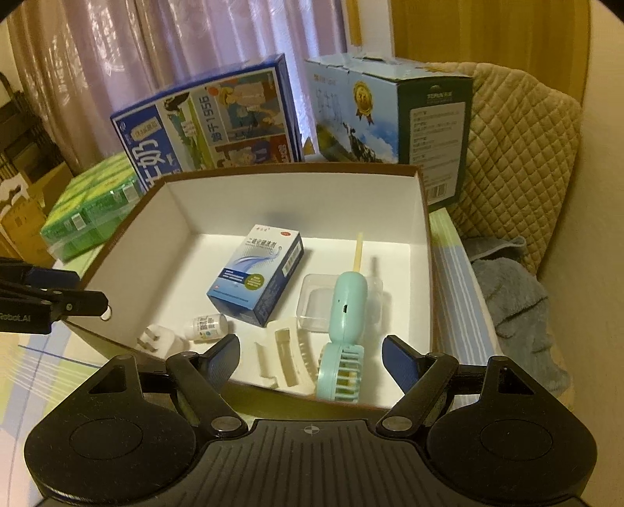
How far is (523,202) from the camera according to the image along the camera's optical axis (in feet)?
1.707

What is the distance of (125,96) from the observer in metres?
1.078

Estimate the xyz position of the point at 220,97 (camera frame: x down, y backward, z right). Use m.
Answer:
(-0.232, -0.332, -0.122)

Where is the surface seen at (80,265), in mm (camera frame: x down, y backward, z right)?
(-9, -455, -467)

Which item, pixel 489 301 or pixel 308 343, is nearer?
pixel 308 343

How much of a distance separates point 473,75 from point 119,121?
0.595 meters

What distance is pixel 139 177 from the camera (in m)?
0.425

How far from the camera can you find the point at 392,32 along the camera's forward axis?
1.210 ft

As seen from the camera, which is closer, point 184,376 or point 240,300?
point 184,376

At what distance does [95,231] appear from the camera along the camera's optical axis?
0.456 metres

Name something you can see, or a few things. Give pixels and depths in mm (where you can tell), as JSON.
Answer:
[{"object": "cream hair clip", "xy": [289, 361], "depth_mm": 264}, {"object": "brown-rimmed white box", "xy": [425, 250], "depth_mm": 223}, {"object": "small white bottle", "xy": [206, 327], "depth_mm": 299}, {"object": "clear plastic case", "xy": [318, 302]}, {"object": "grey towel", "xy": [515, 304], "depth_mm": 487}, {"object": "mint hand fan", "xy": [347, 324], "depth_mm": 240}]

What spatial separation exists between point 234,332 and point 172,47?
1356 mm

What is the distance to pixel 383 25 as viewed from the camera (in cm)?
39.5

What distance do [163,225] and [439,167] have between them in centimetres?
39.0

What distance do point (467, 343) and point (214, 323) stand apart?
0.270m

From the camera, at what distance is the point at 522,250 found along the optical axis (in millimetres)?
541

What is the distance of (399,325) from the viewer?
0.296 metres

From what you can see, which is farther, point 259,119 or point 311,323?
point 259,119
